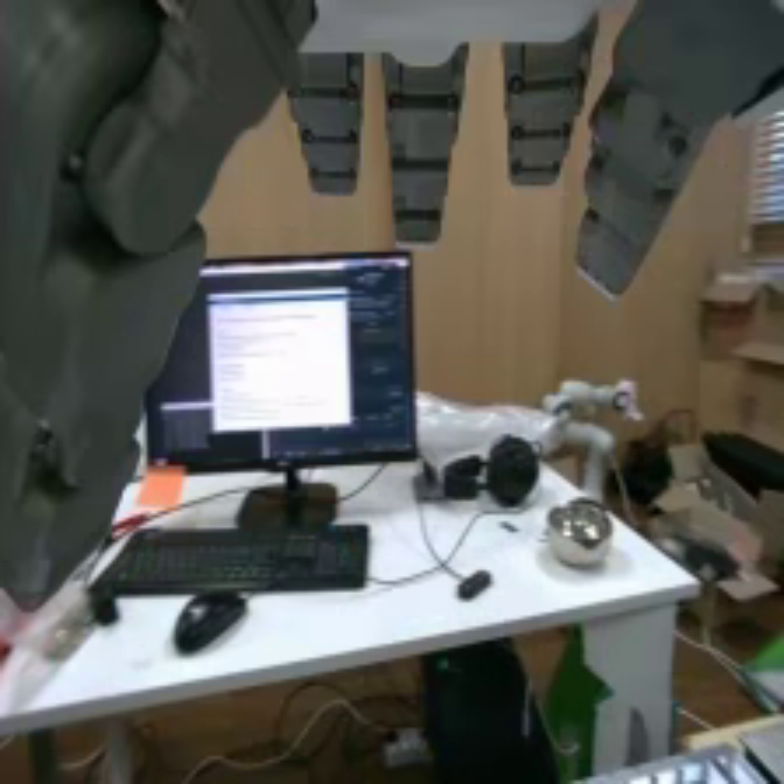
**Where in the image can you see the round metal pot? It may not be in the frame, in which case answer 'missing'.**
x=579, y=533

